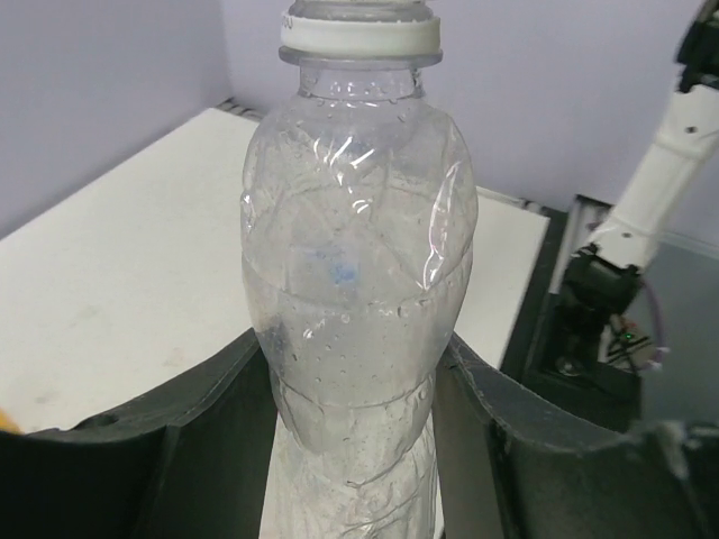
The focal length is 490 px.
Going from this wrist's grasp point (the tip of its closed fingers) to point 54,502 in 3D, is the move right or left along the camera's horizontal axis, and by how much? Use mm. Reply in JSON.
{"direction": "left", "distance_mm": 29}

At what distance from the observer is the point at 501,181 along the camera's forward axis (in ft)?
2.950

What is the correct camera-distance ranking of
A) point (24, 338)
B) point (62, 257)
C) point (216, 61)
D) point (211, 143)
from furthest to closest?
point (216, 61) > point (211, 143) > point (62, 257) > point (24, 338)

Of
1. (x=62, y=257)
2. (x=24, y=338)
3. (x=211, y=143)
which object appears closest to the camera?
(x=24, y=338)

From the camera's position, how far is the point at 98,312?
62.2cm

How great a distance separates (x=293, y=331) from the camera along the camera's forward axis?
0.099 metres

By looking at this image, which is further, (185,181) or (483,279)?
(185,181)

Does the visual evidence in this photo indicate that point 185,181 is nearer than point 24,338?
No

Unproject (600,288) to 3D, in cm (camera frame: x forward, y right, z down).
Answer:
(54.3, 27.4, 2.1)

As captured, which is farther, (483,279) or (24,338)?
(483,279)

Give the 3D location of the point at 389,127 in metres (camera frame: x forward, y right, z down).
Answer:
(0.090, 0.006, -0.026)

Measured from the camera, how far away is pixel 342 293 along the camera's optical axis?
0.306ft

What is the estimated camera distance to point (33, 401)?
53.2 cm

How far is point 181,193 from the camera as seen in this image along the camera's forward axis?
2.626ft

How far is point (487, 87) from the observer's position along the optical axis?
0.804 metres

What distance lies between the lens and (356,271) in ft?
0.302

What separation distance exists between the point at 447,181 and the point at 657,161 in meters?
0.459

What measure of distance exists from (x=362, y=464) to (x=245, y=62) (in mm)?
1030

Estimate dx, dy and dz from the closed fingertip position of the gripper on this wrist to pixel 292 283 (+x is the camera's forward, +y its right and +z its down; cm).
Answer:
(-5.4, -1.2, -1.6)

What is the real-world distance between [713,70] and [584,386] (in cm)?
36.1

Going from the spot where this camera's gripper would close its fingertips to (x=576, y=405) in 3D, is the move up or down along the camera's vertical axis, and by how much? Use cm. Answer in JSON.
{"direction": "down", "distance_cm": 14.2}

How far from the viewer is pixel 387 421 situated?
10.7 cm

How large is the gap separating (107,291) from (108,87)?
1.159ft

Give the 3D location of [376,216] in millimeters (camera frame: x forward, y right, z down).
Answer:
(91, 3, -10)

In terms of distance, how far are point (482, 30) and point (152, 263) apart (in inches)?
23.95

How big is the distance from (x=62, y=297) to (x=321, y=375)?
0.654 meters

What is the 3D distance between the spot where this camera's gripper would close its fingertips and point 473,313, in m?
0.538
